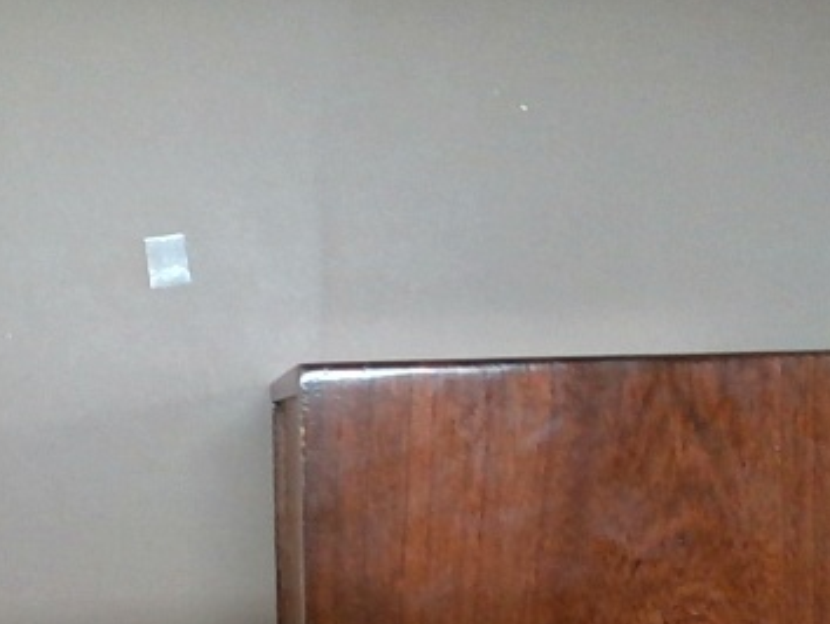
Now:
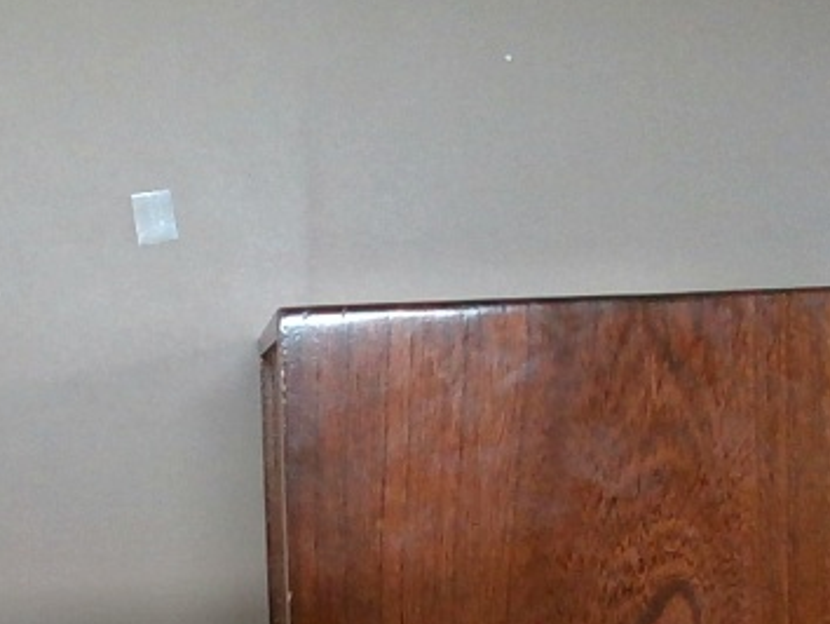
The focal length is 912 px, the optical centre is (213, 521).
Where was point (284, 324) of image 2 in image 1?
[305, 380]
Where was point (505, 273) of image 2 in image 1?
[519, 321]
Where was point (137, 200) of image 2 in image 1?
[150, 244]
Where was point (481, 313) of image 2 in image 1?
[504, 371]
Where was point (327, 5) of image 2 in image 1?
[343, 54]
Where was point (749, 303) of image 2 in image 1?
[775, 365]
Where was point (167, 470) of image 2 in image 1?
[177, 514]
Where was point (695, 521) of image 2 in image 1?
[720, 584]
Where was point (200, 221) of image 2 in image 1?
[213, 266]
